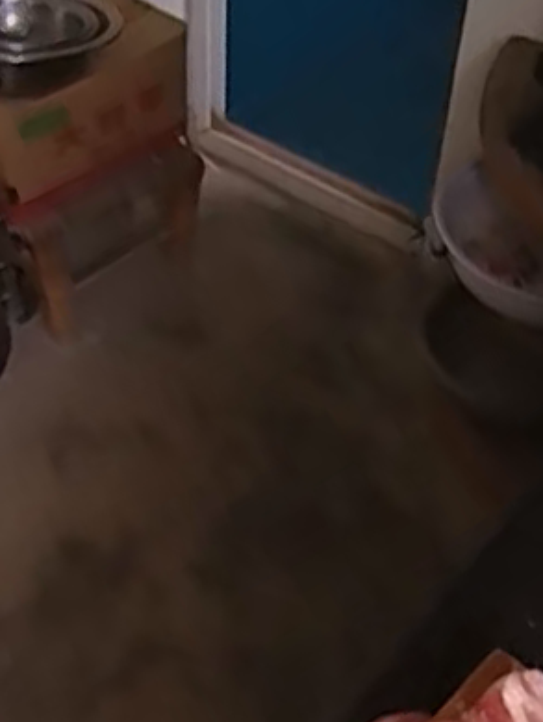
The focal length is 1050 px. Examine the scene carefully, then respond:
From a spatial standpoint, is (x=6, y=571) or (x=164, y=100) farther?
(x=164, y=100)

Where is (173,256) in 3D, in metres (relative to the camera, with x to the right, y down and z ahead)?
(-0.188, -0.201, 2.032)

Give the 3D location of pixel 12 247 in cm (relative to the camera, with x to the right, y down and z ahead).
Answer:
(-42.0, -18.5, 173.2)

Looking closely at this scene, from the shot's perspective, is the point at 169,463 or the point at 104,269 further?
the point at 104,269

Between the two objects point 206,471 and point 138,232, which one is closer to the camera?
point 206,471

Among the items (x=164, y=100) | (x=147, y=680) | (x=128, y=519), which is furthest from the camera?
(x=164, y=100)

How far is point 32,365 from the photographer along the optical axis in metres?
1.92

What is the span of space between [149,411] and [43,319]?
0.26m

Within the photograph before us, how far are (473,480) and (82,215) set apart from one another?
0.85m

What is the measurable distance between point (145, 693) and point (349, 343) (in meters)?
0.67

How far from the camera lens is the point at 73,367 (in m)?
1.90

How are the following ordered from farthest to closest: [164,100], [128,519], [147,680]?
1. [164,100]
2. [128,519]
3. [147,680]

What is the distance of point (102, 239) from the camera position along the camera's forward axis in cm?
204.5

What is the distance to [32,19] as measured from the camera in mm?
1840

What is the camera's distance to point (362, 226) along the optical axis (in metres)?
2.06

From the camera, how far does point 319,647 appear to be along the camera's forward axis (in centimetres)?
157.5

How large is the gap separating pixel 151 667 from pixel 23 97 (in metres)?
0.91

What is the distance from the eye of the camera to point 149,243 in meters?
2.09

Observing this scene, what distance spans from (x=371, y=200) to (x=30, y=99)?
73.6 cm

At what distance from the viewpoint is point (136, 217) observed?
2.07 meters

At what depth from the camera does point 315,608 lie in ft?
5.28

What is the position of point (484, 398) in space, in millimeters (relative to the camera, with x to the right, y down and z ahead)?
(339, 60, 1665)

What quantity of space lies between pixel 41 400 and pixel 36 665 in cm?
50.0
